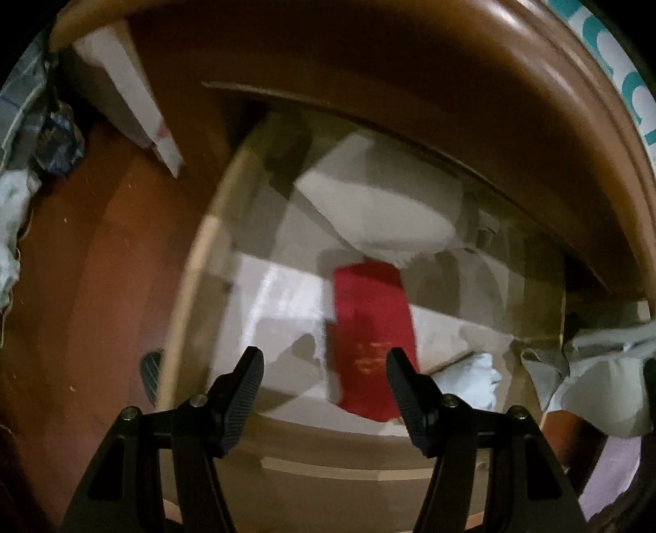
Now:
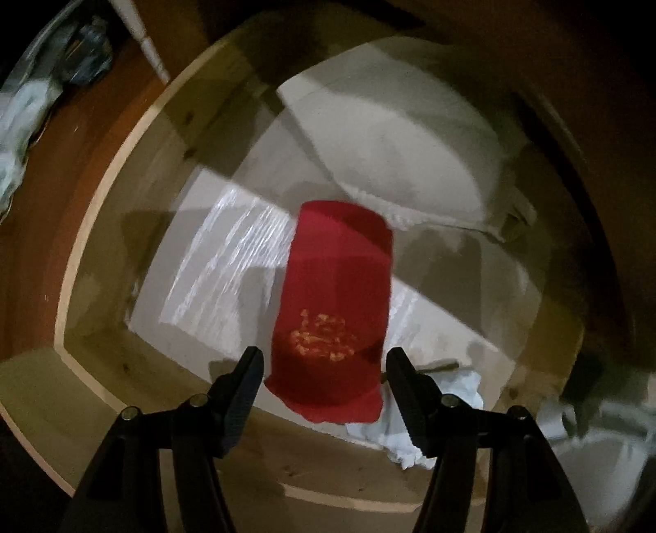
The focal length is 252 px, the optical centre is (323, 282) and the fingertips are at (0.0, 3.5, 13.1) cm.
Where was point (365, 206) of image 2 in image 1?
[376, 259]
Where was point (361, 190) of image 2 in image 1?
[369, 247]
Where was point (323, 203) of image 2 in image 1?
[348, 266]
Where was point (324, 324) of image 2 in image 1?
[371, 349]
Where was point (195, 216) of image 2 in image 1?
[250, 295]
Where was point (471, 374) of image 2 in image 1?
[483, 355]
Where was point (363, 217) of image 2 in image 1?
[377, 267]
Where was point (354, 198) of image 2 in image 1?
[367, 255]
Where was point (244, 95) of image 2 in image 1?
[264, 190]
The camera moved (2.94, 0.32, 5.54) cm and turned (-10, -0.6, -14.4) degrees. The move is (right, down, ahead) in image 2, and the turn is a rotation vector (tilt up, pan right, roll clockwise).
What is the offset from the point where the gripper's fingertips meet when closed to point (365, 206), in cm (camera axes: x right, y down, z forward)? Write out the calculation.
Match in image 1: (376, 259)
Lens distortion: small
Corrected for the turn = (376, 259) rotated by (10, 0.6, 14.4) degrees = (390, 229)
Parallax in x = 390 - 365 = 25 px
Pixels from centre = 390 - 323 = 67 px
Depth = (focal length × move right - pixels from centre × move ahead) / parallax = (252 × 2.94 - 67 × 5.54) / 25 = (740.88 - 371.18) / 25 = 369.7 / 25 = 14.8 cm
Right of the camera ≈ 2.6 cm
Down from the camera ≈ -4.6 cm
Offset = (right, down, depth) - fingertips = (2.6, -4.6, 14.8) - (0.0, 3.5, 13.1) = (2.6, -8.1, 1.7) cm
If I closed now, would that point be between the fingertips? no
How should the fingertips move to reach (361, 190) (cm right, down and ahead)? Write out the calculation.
Match in image 1: (369, 247)
Lens distortion: small
Corrected for the turn = (369, 247) rotated by (10, 0.6, 14.4) degrees = (387, 215)
Parallax in x = 387 - 361 = 26 px
Pixels from centre = 387 - 323 = 64 px
Depth = (focal length × move right - pixels from centre × move ahead) / parallax = (252 × 2.94 - 64 × 5.54) / 26 = (740.88 - 354.56) / 26 = 386.32 / 26 = 14.9 cm
Right of the camera ≈ 2.3 cm
Down from the camera ≈ -5.7 cm
Offset = (right, down, depth) - fingertips = (2.3, -5.7, 14.9) - (0.0, 3.5, 13.1) = (2.3, -9.2, 1.8) cm
If I closed now, would that point be between the fingertips? no
